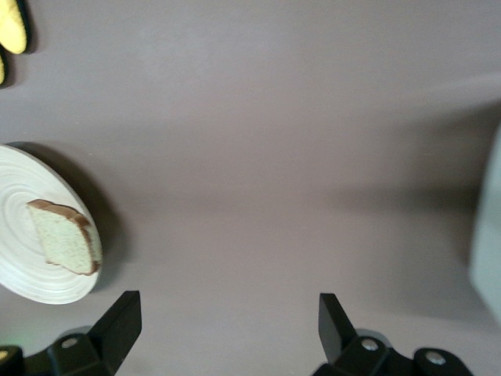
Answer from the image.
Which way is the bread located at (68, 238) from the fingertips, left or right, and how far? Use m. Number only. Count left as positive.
0.268
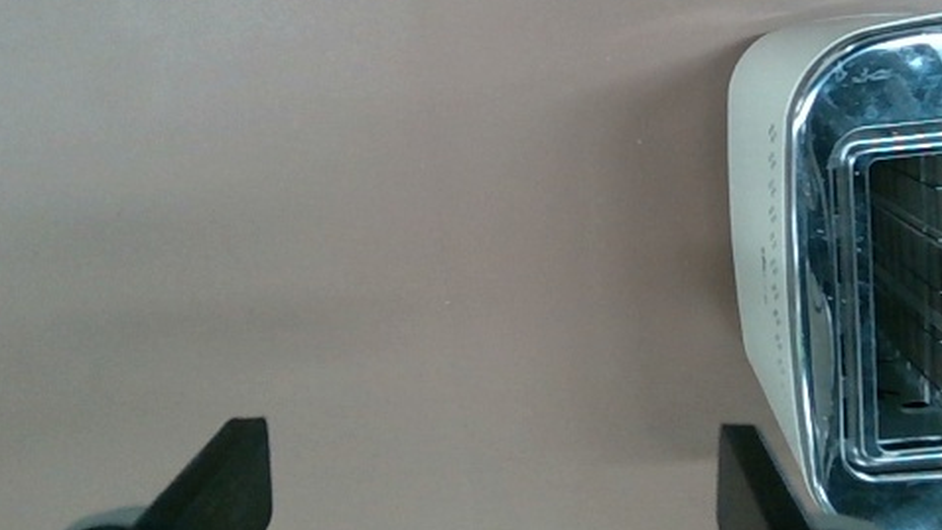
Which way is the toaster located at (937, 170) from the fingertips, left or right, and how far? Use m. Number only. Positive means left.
-0.185
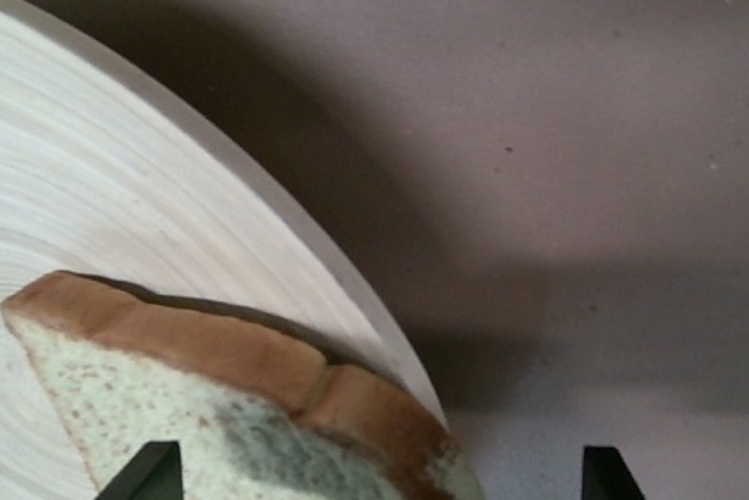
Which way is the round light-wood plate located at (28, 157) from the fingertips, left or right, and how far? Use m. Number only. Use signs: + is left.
0.089
